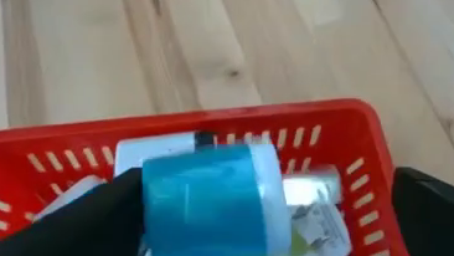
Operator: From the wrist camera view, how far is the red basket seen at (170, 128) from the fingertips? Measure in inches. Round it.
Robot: ~2 inches
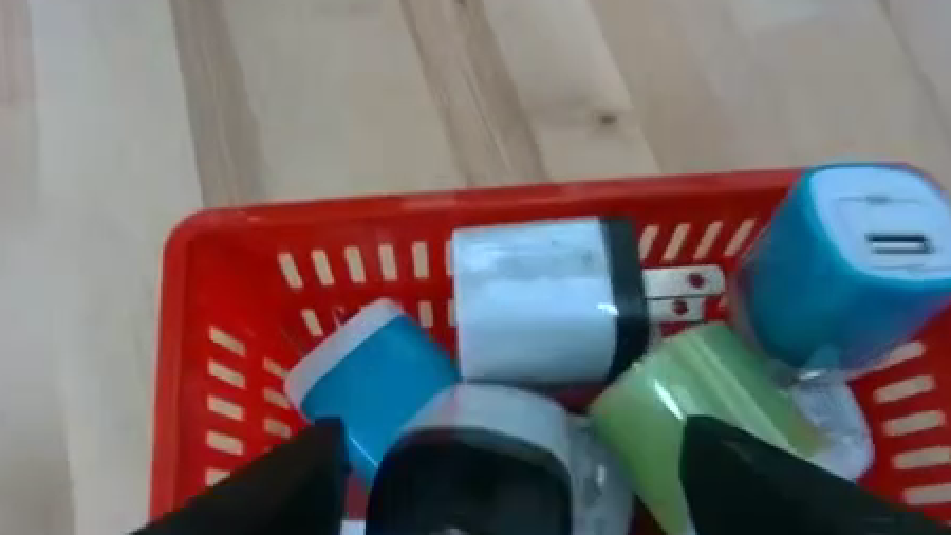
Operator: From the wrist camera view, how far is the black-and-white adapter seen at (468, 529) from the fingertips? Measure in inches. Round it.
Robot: ~1 inch
